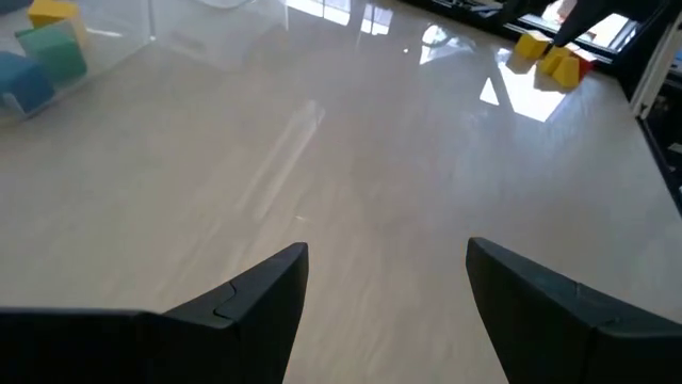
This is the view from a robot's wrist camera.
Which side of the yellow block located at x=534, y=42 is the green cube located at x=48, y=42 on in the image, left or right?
left
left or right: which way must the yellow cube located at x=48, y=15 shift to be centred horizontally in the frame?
right
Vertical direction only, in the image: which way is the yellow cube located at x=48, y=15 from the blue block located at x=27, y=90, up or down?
up
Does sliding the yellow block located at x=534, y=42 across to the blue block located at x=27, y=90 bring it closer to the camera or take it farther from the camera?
closer
